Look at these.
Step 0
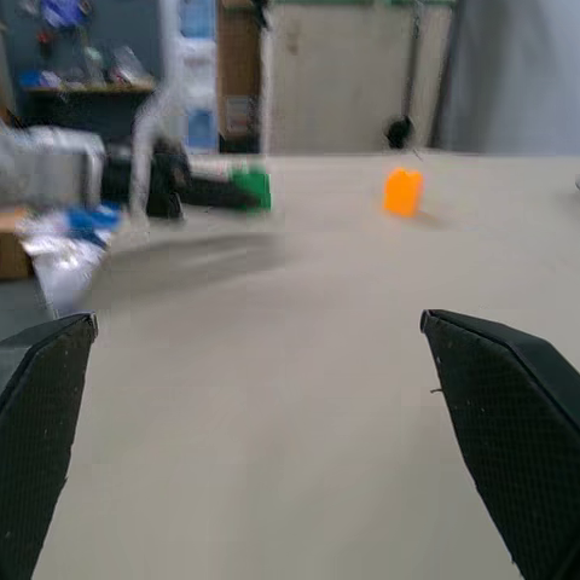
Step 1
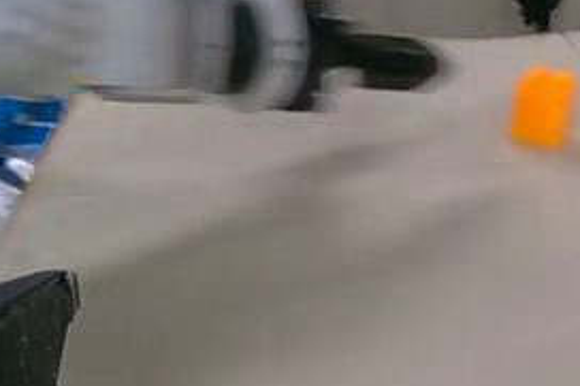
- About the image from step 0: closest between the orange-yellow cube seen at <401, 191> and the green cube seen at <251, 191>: green cube
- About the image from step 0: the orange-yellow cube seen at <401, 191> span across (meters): 0.042
